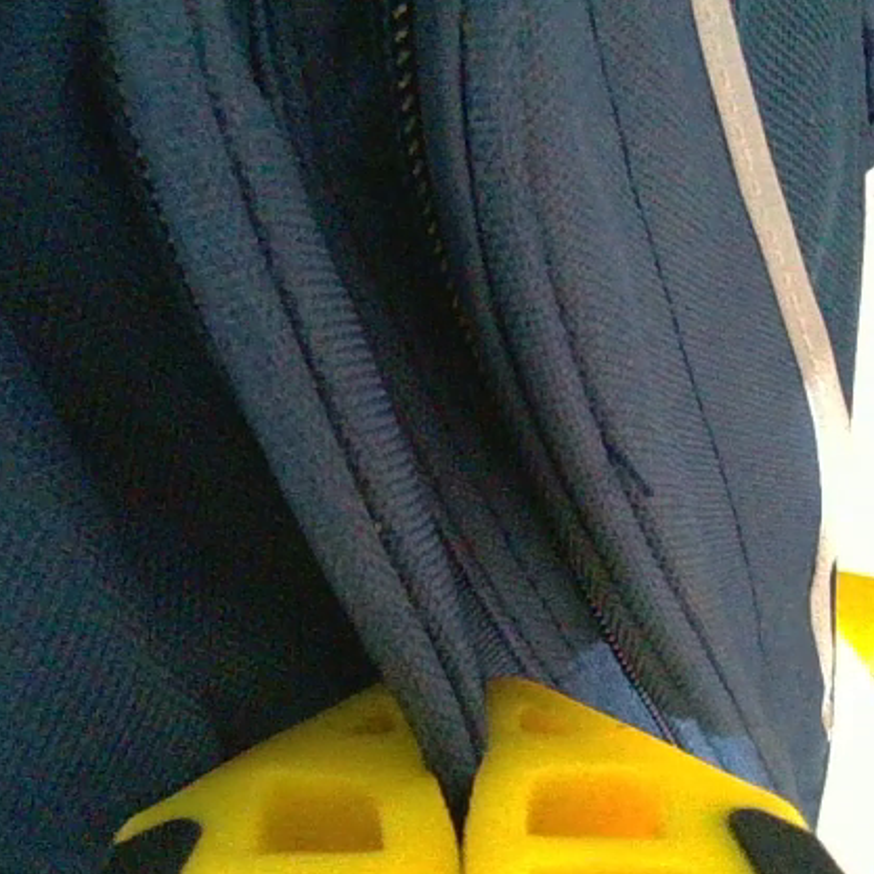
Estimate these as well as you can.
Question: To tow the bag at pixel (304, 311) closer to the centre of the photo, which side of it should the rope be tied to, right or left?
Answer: right

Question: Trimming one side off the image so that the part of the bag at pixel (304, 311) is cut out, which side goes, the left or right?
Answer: left

